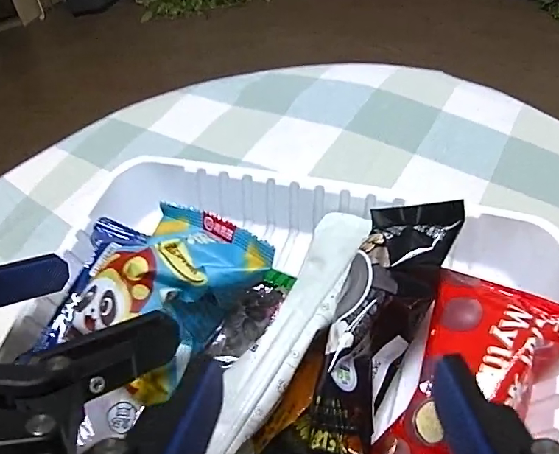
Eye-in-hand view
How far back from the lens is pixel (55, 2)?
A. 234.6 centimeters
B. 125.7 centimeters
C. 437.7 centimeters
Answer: A.
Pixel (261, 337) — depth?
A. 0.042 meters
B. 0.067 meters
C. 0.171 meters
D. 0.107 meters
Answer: C.
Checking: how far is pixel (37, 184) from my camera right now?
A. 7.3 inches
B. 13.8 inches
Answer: B.
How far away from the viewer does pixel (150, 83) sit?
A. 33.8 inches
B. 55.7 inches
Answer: B.
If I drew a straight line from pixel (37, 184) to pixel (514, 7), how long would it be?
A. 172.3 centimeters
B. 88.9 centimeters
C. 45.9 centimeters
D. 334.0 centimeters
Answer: A.
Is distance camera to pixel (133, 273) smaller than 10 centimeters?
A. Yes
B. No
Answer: B.
